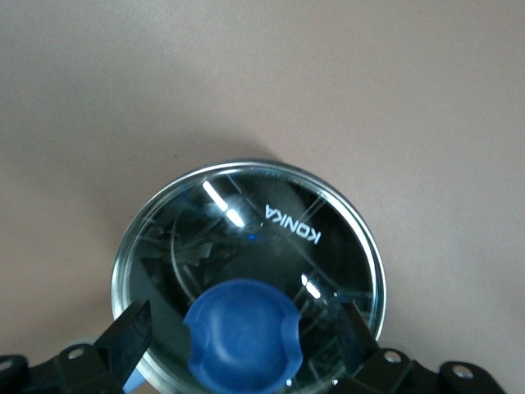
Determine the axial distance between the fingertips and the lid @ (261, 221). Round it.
Roughly 4 cm.

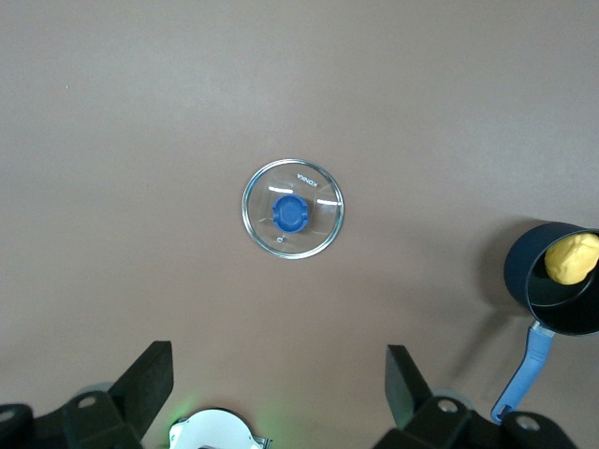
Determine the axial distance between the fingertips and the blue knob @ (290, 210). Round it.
Roughly 41 cm.

